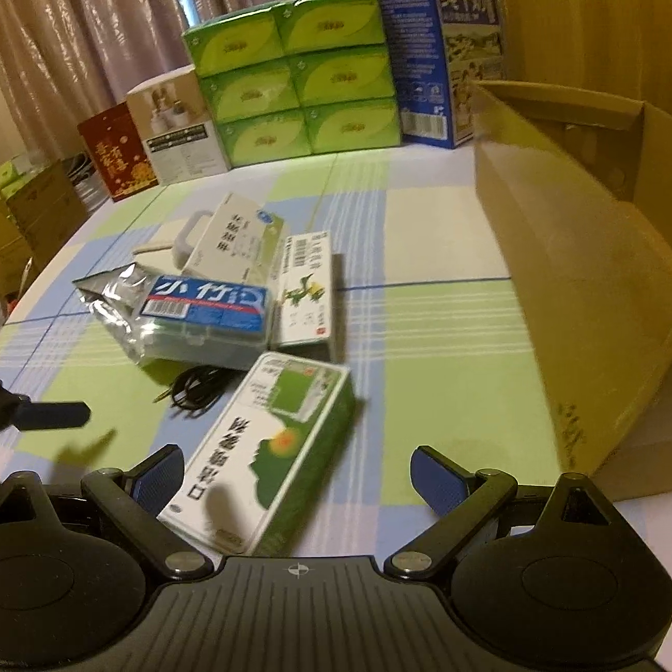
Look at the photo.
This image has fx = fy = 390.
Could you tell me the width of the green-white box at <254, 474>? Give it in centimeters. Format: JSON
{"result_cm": 6.3}
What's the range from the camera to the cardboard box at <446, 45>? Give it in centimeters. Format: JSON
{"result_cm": 34.2}
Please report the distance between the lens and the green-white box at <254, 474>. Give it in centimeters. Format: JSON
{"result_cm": 17.4}
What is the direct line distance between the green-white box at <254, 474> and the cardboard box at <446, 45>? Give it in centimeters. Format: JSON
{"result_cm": 52.2}
